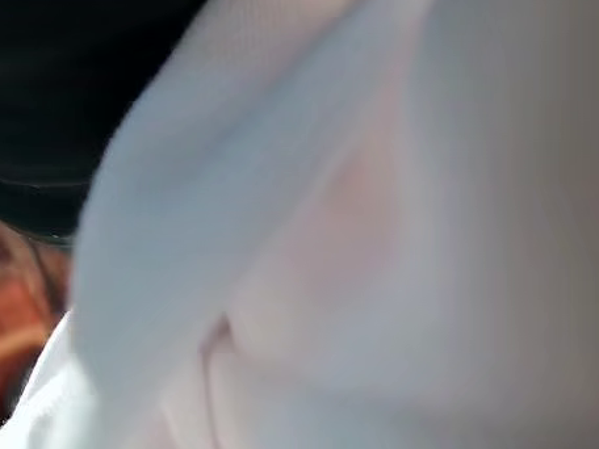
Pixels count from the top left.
The depth of the surface at column 499, row 204 is 8 cm.
Along the camera's viewing axis, the surface at column 356, row 87 is 8 cm out.
The depth at the surface at column 435, row 311 is 9 cm.
The surface at column 548, row 263 is at a depth of 8 cm.
The estimated depth of the surface at column 447, row 348 from the camera is 9 cm.
The distance between the lens and the surface at column 390, row 103 is 8 cm.
The surface at column 548, row 263 and the surface at column 566, row 402 sit about 3 cm from each other.
